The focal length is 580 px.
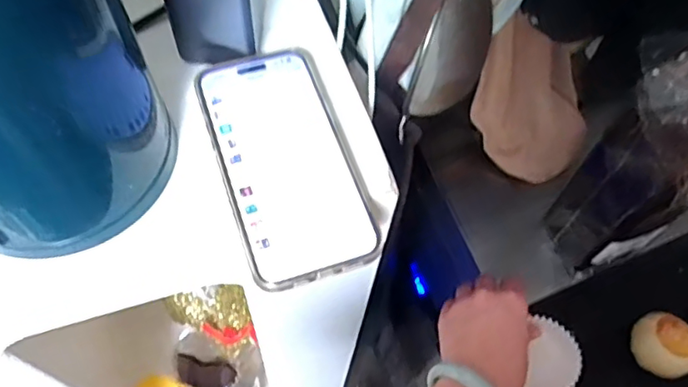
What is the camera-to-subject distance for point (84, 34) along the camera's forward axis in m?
0.277

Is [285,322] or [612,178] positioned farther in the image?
[285,322]

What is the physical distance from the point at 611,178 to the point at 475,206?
0.166 metres

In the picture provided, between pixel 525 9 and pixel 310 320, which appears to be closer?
pixel 525 9

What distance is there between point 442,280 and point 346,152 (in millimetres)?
422

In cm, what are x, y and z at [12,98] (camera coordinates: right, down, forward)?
(-15.5, -4.4, 27.1)

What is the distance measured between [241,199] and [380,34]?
0.727 ft

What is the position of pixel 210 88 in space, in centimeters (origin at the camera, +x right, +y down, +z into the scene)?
(-8.9, -6.9, 38.6)

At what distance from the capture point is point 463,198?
2.078 feet

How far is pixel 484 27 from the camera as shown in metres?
0.501

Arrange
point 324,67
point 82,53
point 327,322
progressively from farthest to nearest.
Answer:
point 327,322 → point 324,67 → point 82,53

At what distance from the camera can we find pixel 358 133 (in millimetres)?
390

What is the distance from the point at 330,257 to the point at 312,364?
0.970 meters

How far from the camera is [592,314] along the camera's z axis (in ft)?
1.892

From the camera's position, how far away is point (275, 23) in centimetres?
44.2

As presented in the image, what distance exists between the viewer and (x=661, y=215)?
1.568 feet

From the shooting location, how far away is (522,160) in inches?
25.48

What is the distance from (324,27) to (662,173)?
0.281 m

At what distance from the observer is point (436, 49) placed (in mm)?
491

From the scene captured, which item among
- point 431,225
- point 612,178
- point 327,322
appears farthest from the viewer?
point 327,322

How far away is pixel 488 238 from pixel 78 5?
1.507 feet

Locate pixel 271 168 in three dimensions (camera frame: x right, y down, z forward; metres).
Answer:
(-0.046, -0.015, 0.364)

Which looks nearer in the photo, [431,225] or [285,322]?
[431,225]
